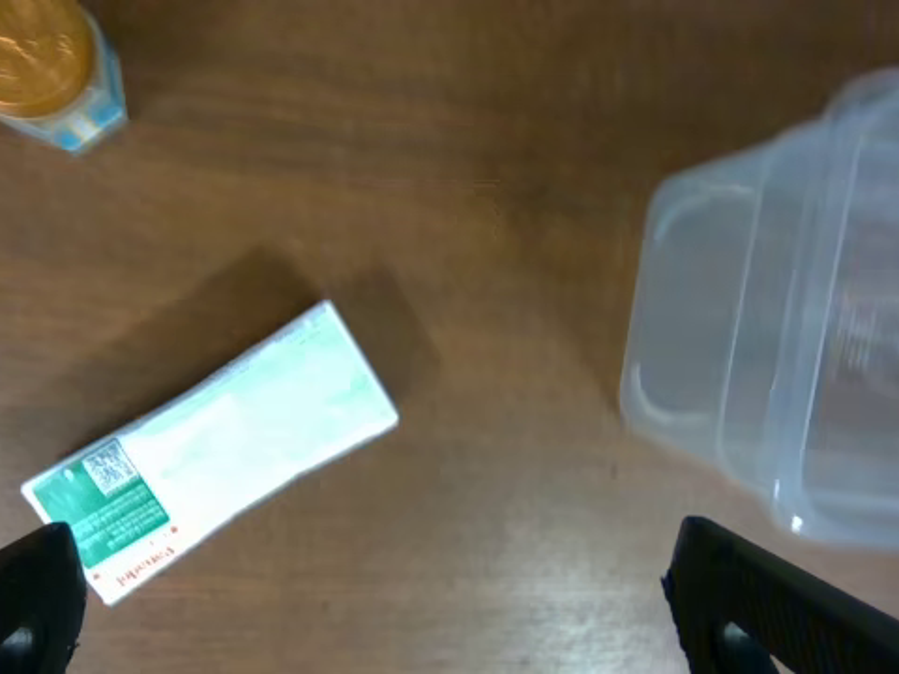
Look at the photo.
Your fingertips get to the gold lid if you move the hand 10.1 centimetres left, 7.2 centimetres up and 11.3 centimetres forward.
